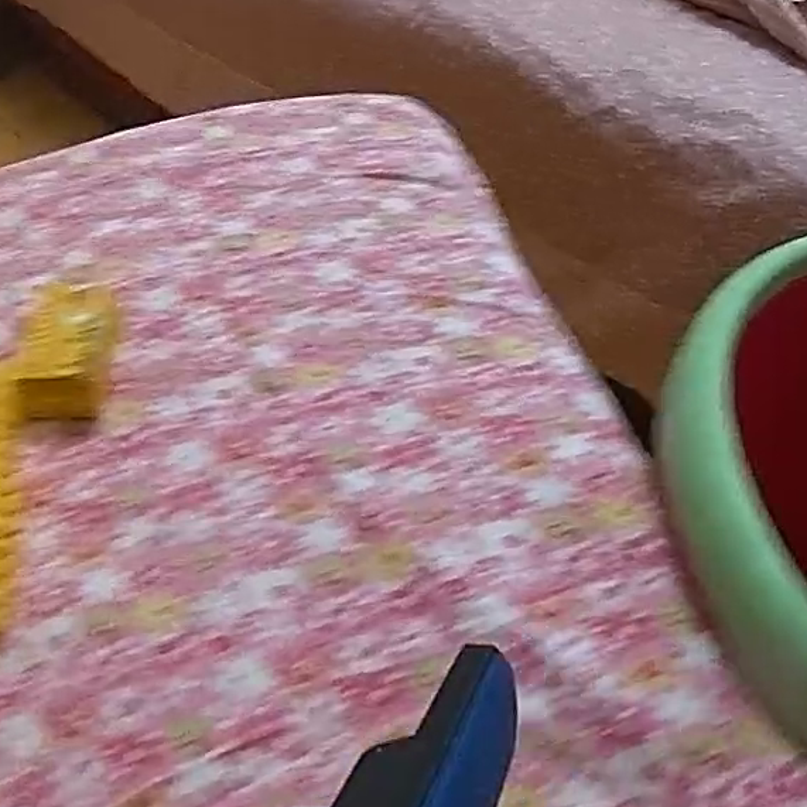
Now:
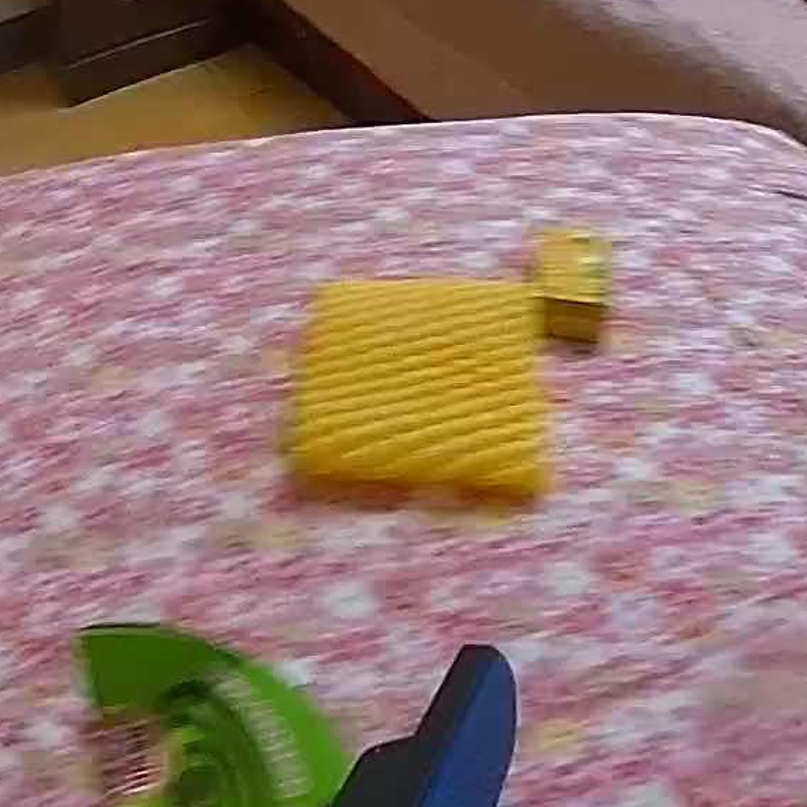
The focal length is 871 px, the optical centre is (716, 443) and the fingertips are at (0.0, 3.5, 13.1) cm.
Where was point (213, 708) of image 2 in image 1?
out of view
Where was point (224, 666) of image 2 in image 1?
out of view
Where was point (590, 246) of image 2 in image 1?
[86, 300]
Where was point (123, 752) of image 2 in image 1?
out of view
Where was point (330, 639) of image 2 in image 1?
out of view
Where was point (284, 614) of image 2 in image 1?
out of view
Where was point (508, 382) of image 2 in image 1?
out of view
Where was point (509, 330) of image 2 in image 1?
out of view
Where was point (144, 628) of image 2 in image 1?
out of view
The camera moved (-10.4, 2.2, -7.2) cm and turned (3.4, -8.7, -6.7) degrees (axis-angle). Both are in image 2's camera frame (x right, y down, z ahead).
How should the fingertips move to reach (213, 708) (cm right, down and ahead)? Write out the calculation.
Match in image 1: out of view, so can't triangulate
Estimated depth: about 17.6 cm
Right of the camera: about -12.0 cm
Down from the camera: about 6.3 cm
Offset = (right, down, depth) - fingertips = (-12.0, 6.3, 17.6) - (0.0, 3.5, 13.1) = (-12.0, 2.8, 4.5) cm
Is that point where the fingertips would close? no
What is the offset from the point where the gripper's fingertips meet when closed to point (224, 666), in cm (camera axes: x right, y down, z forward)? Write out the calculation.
Match in image 1: out of view, so can't triangulate
Estimated depth: about 18.1 cm
Right of the camera: about -11.9 cm
Down from the camera: about 5.4 cm
Offset = (right, down, depth) - fingertips = (-11.9, 5.4, 18.1) - (0.0, 3.5, 13.1) = (-11.9, 1.9, 5.0) cm
Is that point where the fingertips would close? no
